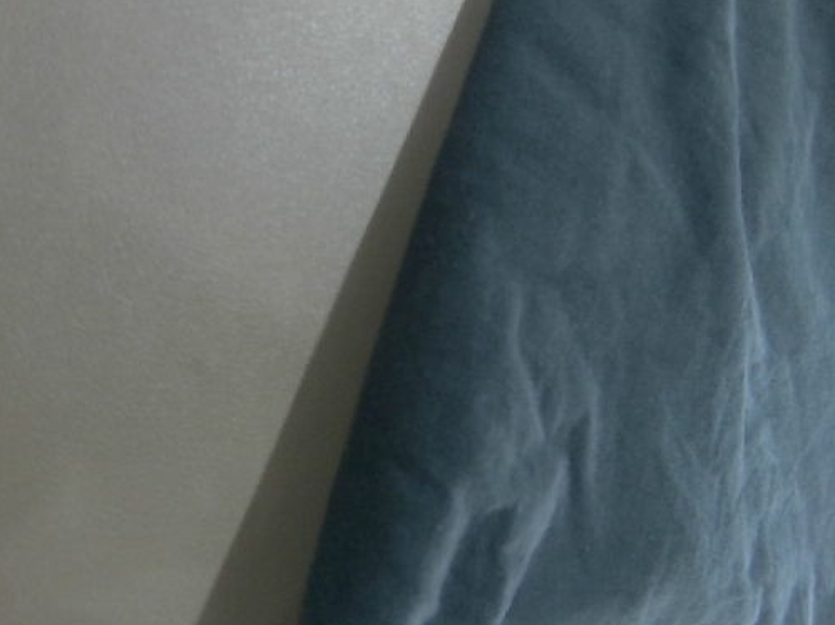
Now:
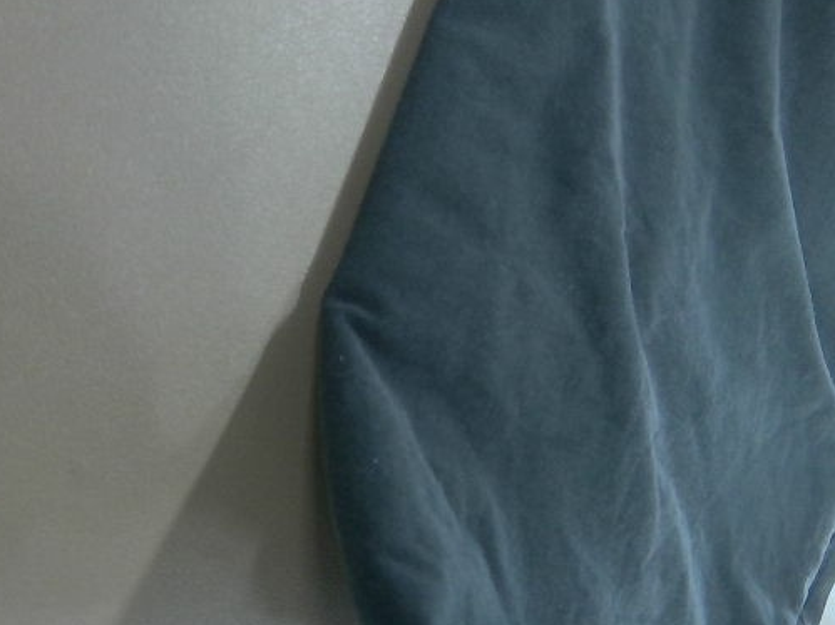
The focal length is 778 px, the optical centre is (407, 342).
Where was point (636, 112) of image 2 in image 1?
[748, 7]
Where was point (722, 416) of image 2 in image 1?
[817, 359]
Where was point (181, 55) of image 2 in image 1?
out of view
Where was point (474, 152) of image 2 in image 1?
[589, 15]
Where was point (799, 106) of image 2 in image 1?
out of view
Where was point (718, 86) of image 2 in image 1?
out of view
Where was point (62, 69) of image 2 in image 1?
out of view
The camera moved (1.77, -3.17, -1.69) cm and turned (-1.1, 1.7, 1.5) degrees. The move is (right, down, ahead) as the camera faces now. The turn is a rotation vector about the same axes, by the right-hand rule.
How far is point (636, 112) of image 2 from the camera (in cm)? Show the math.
In image 1: (748, 7)
Lens distortion: small
Without the rotation = (748, 7) rotated by (1.1, -1.7, -1.5) degrees = (715, -15)
Parallax in y = -15 - 112 = -127 px
Pixels from centre = -15 - 342 = -357 px
Depth = (focal length * move down - pixels from centre * move ahead) / parallax = (778 * (-3.17) - (-357) * (-1.69)) / (-127) = (-2466.26 - 603.33) / (-127) = -3069.59 / (-127) = 24.2 cm
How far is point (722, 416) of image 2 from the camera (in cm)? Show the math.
In image 1: (817, 359)
Lens distortion: small
Without the rotation = (817, 359) rotated by (1.1, -1.7, -1.5) degrees = (788, 334)
Parallax in y = 334 - 416 = -82 px
Pixels from centre = 334 - 342 = -8 px
Depth = (focal length * move down - pixels from centre * move ahead) / parallax = (778 * (-3.17) - (-8) * (-1.69)) / (-82) = (-2466.26 - 13.52) / (-82) = -2479.78 / (-82) = 30.2 cm
